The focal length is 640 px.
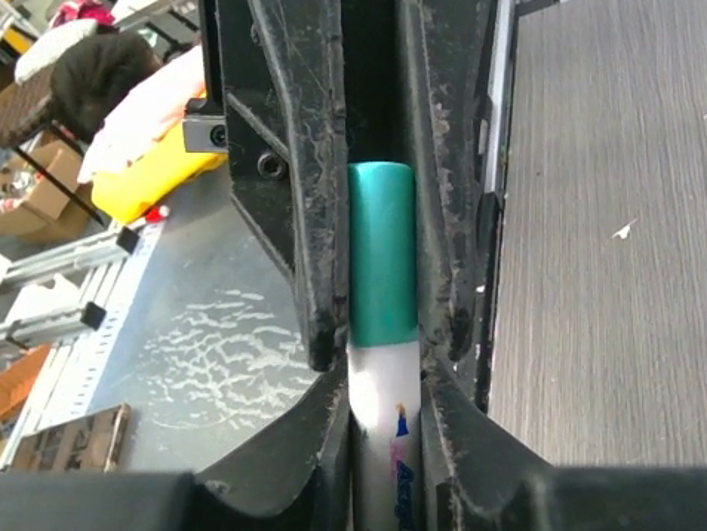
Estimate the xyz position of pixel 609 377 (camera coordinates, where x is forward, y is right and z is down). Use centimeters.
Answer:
(41.5, 17.2, 7.5)

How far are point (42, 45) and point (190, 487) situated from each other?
3.940 m

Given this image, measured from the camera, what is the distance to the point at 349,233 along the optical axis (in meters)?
0.104

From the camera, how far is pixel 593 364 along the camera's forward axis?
0.427 meters

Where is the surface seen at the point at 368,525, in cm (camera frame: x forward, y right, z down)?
(10.3, 0.3, 4.3)

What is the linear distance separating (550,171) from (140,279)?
51.9cm

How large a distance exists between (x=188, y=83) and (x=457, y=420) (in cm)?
87.7

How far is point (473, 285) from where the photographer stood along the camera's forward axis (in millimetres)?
95

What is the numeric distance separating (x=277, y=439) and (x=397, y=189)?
0.043 m

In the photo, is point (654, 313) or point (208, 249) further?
point (208, 249)

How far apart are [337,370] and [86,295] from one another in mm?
812

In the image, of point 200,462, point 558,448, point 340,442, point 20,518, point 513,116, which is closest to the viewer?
point 20,518

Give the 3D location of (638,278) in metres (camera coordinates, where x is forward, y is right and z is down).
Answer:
(0.445, 0.205, 0.009)

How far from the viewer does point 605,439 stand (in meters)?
0.394

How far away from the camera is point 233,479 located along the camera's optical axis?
0.076 m

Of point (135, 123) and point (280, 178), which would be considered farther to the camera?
point (135, 123)

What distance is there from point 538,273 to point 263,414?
0.267m

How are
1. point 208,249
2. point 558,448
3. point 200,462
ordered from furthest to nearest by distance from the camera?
1. point 208,249
2. point 200,462
3. point 558,448

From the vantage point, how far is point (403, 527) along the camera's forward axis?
4.01 inches

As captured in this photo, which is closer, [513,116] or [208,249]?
[513,116]

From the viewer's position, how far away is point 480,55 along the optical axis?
0.360 feet

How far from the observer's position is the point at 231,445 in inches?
22.25

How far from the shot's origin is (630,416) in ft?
1.290
